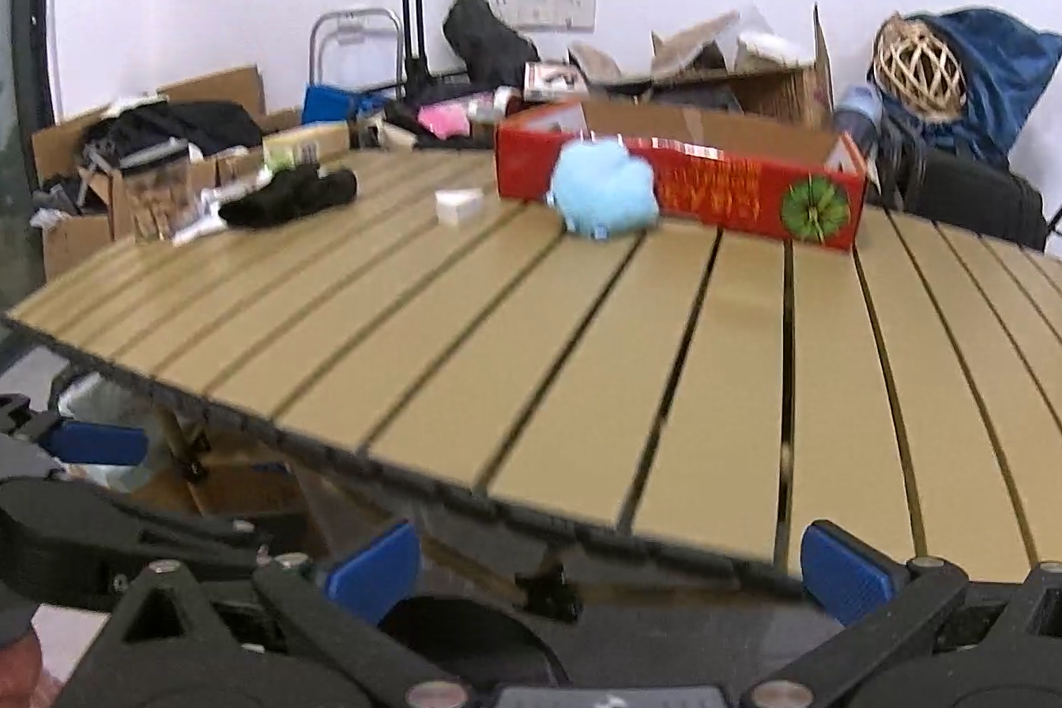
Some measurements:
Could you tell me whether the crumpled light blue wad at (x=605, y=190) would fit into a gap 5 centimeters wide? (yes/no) no
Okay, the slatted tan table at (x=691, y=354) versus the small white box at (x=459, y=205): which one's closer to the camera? the slatted tan table
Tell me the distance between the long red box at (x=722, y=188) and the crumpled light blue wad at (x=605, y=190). 10.1 centimeters
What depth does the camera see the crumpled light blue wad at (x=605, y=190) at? 44.1 centimeters
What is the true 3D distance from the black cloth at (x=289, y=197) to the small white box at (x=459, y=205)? 18.1 centimeters
